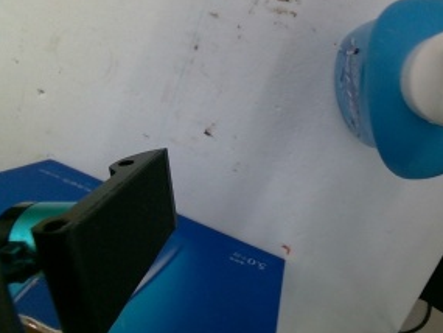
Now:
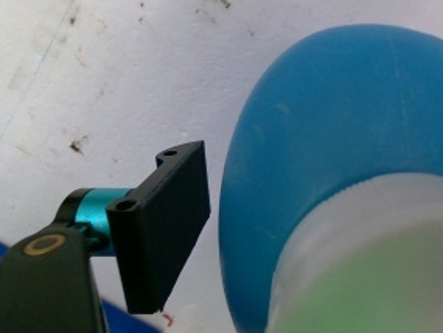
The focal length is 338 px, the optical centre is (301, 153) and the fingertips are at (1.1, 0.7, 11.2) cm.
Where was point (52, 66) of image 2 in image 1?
[186, 80]
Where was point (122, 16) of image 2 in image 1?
[226, 37]
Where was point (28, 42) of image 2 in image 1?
[170, 68]
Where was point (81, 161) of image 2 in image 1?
[213, 142]
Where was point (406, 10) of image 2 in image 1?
out of view
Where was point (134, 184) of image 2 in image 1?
[248, 152]
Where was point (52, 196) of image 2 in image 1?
[196, 171]
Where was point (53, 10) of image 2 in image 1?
[183, 43]
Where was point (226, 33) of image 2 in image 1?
[296, 33]
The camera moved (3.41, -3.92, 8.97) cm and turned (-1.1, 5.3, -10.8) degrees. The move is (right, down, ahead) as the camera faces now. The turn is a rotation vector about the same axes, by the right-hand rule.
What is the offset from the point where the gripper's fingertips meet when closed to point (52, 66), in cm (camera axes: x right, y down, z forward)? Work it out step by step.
In image 1: (186, 80)
Lens distortion: small
Without the rotation = (186, 80) rotated by (1.1, -5.3, 10.8) degrees = (167, 46)
Shift in x = 167 - 52 = 115 px
Pixels from centre = 167 - 301 = -134 px
Depth = (focal length * move right - pixels from centre * move ahead) / shift = (338 * 3.41 - (-134) * 8.97) / 115 = (1152.58 - (-1201.98)) / 115 = 2354.56 / 115 = 20.5 cm
Right of the camera ~ -15.4 cm
Down from the camera ~ -5.3 cm
Offset = (right, down, depth) - fingertips = (-15.4, -5.3, 20.5) - (1.1, 0.7, 11.2) = (-16.5, -6.0, 9.3) cm
Between the fingers? no
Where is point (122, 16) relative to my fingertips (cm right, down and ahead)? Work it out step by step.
In image 1: (226, 37)
Lens distortion: small
Without the rotation = (226, 37) rotated by (1.1, -5.3, 10.8) degrees = (217, 12)
Shift in x = 217 - 122 = 95 px
Pixels from centre = 217 - 301 = -84 px
Depth = (focal length * move right - pixels from centre * move ahead) / shift = (338 * 3.41 - (-84) * 8.97) / 95 = (1152.58 - (-753.48)) / 95 = 1906.06 / 95 = 20.1 cm
Right of the camera = (x - centre x) * depth / focal length = (122 - 301) * 20.1 / 338 = -10.6 cm
Down from the camera = (y - centre y) * depth / focal length = (16 - 153) * 20.1 / 338 = -8.1 cm
Offset = (right, down, depth) - fingertips = (-10.6, -8.1, 20.1) - (1.1, 0.7, 11.2) = (-11.7, -8.8, 8.9) cm
Between the fingers? no
